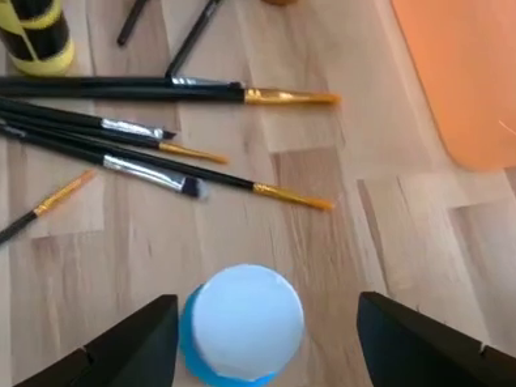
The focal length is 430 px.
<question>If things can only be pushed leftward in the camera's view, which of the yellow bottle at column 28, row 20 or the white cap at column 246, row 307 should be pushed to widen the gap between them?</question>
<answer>The yellow bottle</answer>
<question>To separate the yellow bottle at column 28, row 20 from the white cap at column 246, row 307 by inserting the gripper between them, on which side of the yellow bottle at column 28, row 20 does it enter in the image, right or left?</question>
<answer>Right</answer>
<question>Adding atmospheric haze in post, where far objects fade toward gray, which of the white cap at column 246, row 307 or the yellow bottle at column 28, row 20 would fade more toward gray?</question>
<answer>The yellow bottle</answer>
